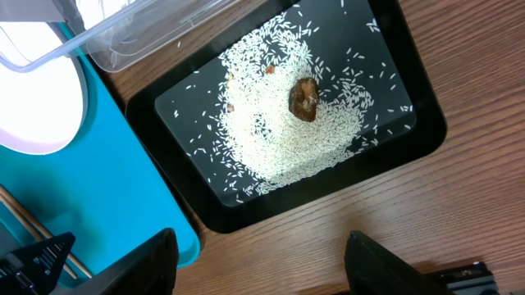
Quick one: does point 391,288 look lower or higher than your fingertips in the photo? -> lower
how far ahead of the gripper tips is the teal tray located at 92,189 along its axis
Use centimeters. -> 24 cm
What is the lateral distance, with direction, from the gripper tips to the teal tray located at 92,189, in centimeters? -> left 24 cm
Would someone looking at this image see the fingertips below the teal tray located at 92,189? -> yes
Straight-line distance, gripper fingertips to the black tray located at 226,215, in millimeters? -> 254 mm
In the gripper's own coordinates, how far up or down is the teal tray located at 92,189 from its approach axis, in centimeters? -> down 14 cm
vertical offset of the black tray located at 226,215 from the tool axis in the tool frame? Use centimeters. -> down 15 cm
